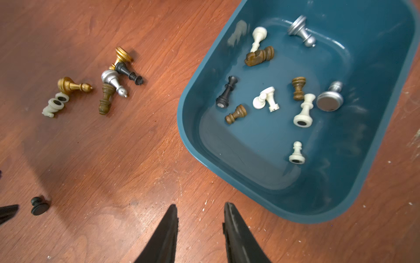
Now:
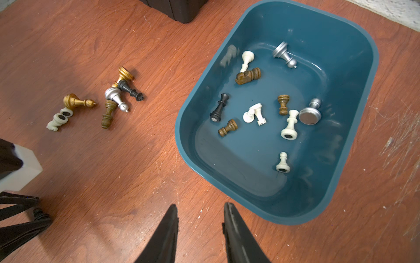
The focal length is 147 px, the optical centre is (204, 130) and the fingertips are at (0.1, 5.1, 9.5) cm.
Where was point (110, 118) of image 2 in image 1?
[108, 104]
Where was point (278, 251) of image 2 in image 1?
[289, 247]
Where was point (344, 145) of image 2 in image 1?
[375, 135]
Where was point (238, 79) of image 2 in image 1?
[247, 59]
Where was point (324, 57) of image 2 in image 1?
[349, 34]
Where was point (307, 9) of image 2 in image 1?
out of view
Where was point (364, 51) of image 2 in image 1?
[402, 24]
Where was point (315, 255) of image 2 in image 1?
[329, 253]
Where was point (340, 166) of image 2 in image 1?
[369, 158]
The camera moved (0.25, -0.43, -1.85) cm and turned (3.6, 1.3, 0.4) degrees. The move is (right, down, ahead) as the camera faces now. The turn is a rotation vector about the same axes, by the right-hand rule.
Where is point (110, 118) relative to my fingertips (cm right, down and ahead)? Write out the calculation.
Same point in image 1: (108, 104)
Lens distortion: small
With the camera's turn undone = (108, 104) rotated by (-3.6, -1.3, -0.4) degrees = (104, 114)
Disparity in x = 104 − 110 = -6 px, too small to triangulate
Depth by eye ≈ 23.8 cm
Right of the camera ≈ -15.2 cm
Down from the camera ≈ -1.7 cm
Offset = (right, down, depth) − fingertips = (-15.2, -1.7, 23.8) − (0.1, 5.1, 9.5) = (-15.3, -6.8, 14.3) cm
Between the fingers? no
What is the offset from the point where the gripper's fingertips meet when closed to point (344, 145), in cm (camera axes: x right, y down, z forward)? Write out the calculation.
Same point in image 1: (375, 135)
Lens distortion: small
With the camera's turn undone = (375, 135) rotated by (-3.6, -1.3, -0.4) degrees = (368, 143)
Disparity in x = 368 − 344 = 24 px
Pixels from centre = 368 − 204 = 164 px
Depth = (focal length × move right − pixels from centre × move ahead) / disparity = (147 × 0.25 − 164 × (-1.85)) / 24 = (36.75 − (-303.4)) / 24 = 340.15 / 24 = 14.2 cm
Right of the camera = (x − centre x) × depth / focal length = (344 − 204) × 14.2 / 147 = 13.5 cm
Down from the camera = (y − centre y) × depth / focal length = (145 − 130) × 14.2 / 147 = 1.4 cm
Offset = (right, down, depth) − fingertips = (13.5, 1.4, 14.2) − (0.1, 5.1, 9.5) = (13.4, -3.7, 4.7) cm
Between the fingers? no
